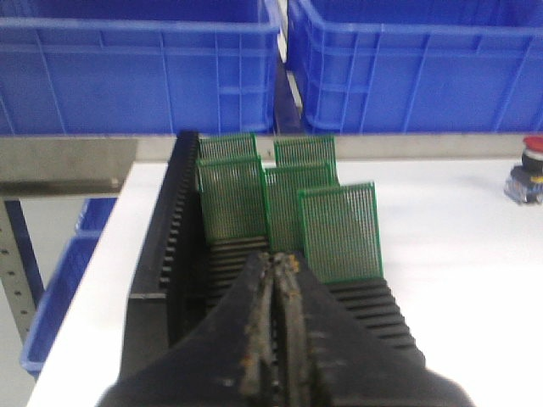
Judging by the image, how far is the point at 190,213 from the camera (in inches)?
12.99

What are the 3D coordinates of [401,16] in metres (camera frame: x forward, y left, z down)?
(0.814, -0.251, -0.327)

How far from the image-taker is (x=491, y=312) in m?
0.349

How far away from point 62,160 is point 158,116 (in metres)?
0.147

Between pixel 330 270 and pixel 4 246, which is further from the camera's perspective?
pixel 4 246

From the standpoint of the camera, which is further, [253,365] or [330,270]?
[330,270]

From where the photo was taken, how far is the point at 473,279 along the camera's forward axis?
0.385 metres

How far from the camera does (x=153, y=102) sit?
545 mm

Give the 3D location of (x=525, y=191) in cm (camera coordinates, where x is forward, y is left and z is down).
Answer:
(49.8, -30.1, 0.8)

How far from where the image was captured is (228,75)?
0.531 metres

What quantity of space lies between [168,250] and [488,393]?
23.3cm

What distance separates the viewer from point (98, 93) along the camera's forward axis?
1.746 feet

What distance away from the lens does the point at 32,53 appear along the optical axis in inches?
19.44

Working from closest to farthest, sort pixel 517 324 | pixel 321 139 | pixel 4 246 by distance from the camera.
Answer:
pixel 517 324
pixel 321 139
pixel 4 246

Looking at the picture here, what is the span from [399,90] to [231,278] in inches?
14.46

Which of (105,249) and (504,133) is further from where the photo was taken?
(504,133)

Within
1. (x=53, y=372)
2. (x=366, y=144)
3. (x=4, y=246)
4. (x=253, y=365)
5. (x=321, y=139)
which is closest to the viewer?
(x=253, y=365)

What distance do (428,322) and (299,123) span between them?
35.5cm

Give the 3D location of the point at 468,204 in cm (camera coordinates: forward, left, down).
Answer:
(50.3, -23.6, 2.4)

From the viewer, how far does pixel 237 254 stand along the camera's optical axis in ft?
1.217

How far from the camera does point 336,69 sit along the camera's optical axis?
0.543 meters

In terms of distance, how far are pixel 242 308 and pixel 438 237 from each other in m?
0.398

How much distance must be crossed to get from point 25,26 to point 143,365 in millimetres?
420
